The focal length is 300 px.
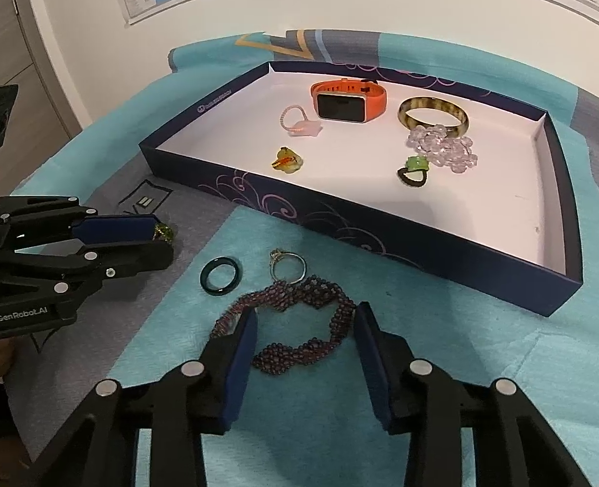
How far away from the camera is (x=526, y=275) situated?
0.317 feet

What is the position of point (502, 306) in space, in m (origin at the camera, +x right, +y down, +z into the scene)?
(0.097, 0.031, 0.115)

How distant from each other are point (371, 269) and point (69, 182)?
13.44 inches

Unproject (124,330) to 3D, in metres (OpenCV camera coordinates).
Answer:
(-0.098, 0.048, 0.138)

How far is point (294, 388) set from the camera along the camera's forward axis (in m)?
0.112

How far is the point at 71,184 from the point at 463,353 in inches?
15.14

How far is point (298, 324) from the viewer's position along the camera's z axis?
13.0 centimetres

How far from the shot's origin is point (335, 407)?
10.4 cm

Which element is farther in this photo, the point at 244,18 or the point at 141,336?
the point at 244,18

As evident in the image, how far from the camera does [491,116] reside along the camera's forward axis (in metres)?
0.204

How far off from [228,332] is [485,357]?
0.118 m

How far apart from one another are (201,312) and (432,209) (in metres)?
0.139

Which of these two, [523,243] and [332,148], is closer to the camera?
[523,243]

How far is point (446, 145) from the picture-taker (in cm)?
17.4

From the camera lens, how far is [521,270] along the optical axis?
0.318ft

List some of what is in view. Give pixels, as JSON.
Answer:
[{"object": "purple beaded bracelet", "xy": [301, 322]}]

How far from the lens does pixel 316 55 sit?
1.162 ft

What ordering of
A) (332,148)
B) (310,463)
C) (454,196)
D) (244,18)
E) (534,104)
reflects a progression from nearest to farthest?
1. (310,463)
2. (454,196)
3. (332,148)
4. (534,104)
5. (244,18)
